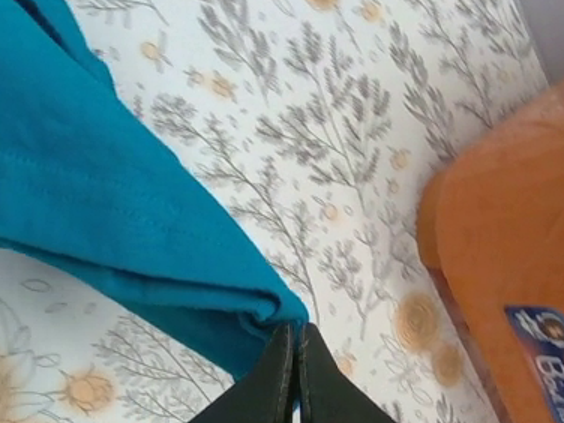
[request] How far away from the viewer does the point at (548, 123) sit?
a: 0.172 m
b: 0.319 m
[reply] b
[request] Relative to the point at (116, 258), how far back does the point at (278, 242) sit?
a: 0.140 m
b: 0.211 m
[reply] a
[request] I want the depth gap: how far behind the point at (243, 279) is the point at (486, 354)?
a: 0.335 m
b: 0.581 m
c: 0.194 m
[reply] c
[request] Compute the depth of the point at (225, 107) in camera coordinates.
a: 0.330 m
b: 0.581 m
[reply] a
[request] Give me the depth of the point at (209, 389).
a: 0.303 m
b: 0.519 m
[reply] a
